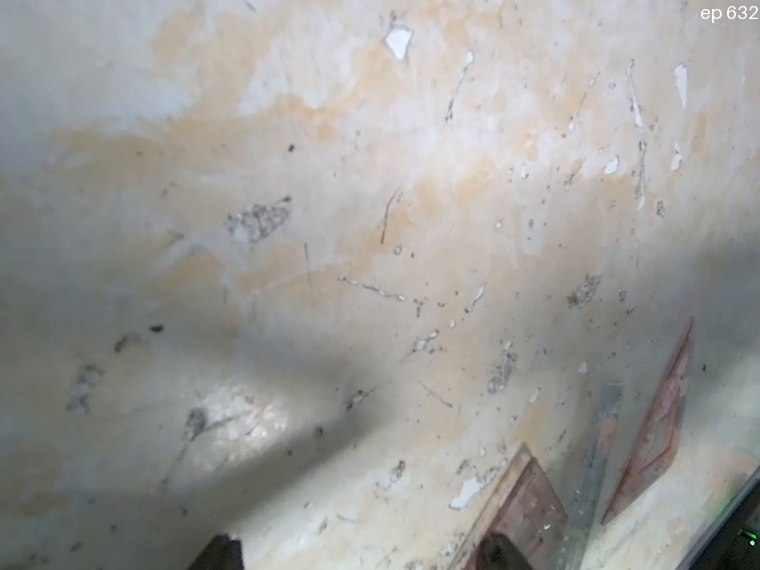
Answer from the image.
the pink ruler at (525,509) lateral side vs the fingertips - Right
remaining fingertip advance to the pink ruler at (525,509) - 62 mm
